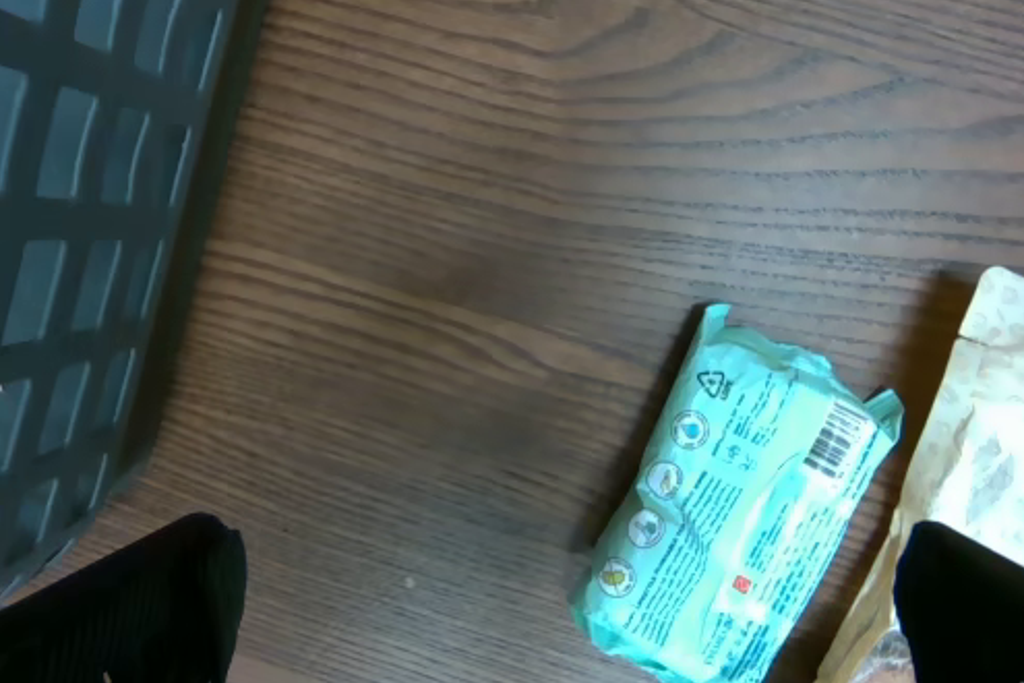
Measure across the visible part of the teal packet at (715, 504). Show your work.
Real size ≈ 7.1 cm
Edge pixels: (642, 466), (827, 564)
Apparent size = √((827 − 642)² + (564 − 466)²) = 209 px
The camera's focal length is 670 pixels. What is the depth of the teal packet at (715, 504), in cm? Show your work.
Depth = focal length × real size ÷ apparent size = 670 × 7.1 ÷ 209 = 22.8 cm
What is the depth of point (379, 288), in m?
0.254
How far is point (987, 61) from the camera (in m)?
0.233
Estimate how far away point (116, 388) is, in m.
0.211
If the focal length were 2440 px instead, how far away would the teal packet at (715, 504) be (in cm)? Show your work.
Depth = focal length × real size ÷ apparent size = 2440 × 7.1 ÷ 209 = 82.9 cm
